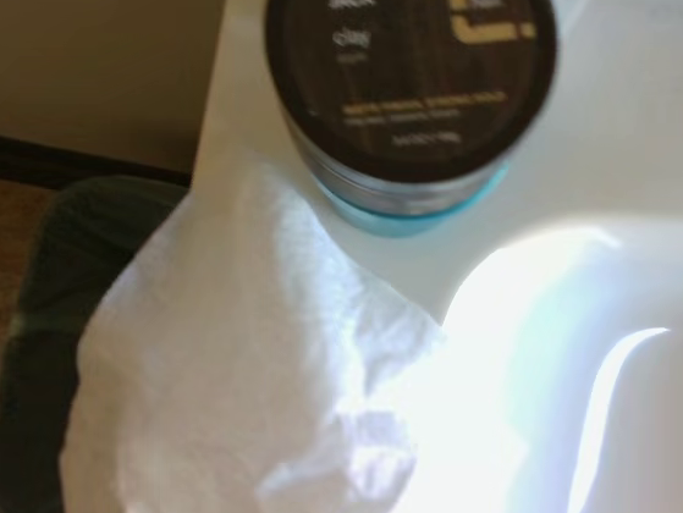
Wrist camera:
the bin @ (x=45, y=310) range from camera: 778 millimetres
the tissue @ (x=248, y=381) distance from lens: 264 millimetres
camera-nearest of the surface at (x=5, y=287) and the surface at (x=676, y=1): The surface at (x=676, y=1)
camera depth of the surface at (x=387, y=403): 271 millimetres
